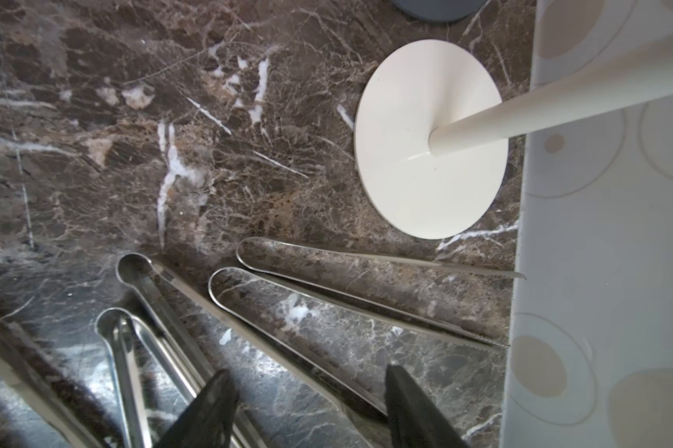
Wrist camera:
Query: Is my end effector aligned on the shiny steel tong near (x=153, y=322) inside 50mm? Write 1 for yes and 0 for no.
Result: 0
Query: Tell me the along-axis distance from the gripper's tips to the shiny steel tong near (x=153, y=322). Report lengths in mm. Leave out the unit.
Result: 58
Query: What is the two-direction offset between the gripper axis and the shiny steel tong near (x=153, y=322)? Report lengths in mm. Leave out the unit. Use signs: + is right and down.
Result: (-97, 30)
